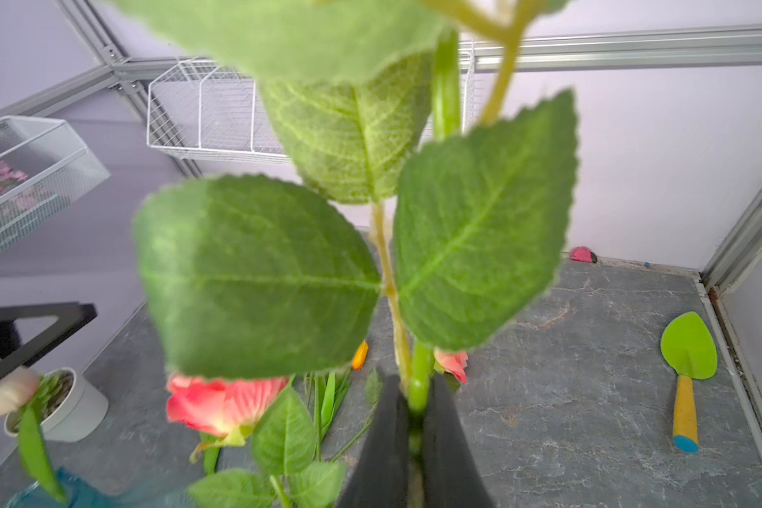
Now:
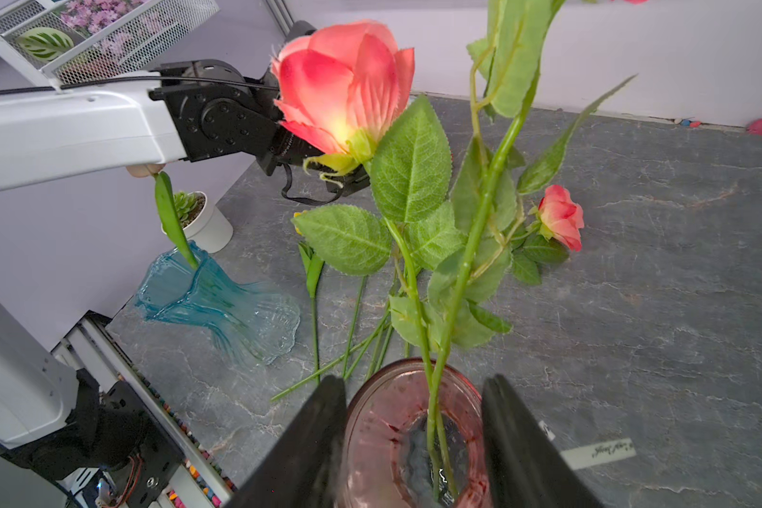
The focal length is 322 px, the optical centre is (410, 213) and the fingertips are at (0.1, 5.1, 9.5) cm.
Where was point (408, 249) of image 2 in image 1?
[288, 496]
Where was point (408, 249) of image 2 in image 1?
[288, 497]
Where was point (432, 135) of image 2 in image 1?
[299, 414]
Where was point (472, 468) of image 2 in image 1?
out of view
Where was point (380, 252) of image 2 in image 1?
[264, 501]
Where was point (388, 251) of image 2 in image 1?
[271, 499]
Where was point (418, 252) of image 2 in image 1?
[297, 498]
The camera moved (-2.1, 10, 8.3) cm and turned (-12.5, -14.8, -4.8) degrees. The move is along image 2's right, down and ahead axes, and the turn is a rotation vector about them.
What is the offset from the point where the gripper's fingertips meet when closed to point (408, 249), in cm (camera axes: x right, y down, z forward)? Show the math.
Match in image 1: (288, 496)
Lens distortion: small, but non-square pixels can throw off triangulation
Depth by eye ≈ 17.2 cm
Right of the camera = (x − centre x) × depth / focal length = (408 − 410) × 17.2 / 322 = -0.1 cm
Down from the camera = (y − centre y) × depth / focal length = (249 − 213) × 17.2 / 322 = 1.9 cm
Offset = (right, down, depth) − fingertips = (-0.1, 1.9, 17.2) − (0.1, 5.1, 9.5) = (-0.2, -3.2, 7.7) cm
Between the fingers? no
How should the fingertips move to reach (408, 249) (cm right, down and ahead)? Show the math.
Match in image 1: (288, 497)
Lens distortion: small, but non-square pixels can throw off triangulation
Depth by eye ≈ 17.1 cm
Right of the camera = (x − centre x) × depth / focal length = (408 − 410) × 17.1 / 322 = -0.1 cm
Down from the camera = (y − centre y) × depth / focal length = (249 − 213) × 17.1 / 322 = 1.9 cm
Offset = (right, down, depth) − fingertips = (-0.1, 1.9, 17.1) − (0.1, 5.1, 9.5) = (-0.2, -3.2, 7.6) cm
Between the fingers? no
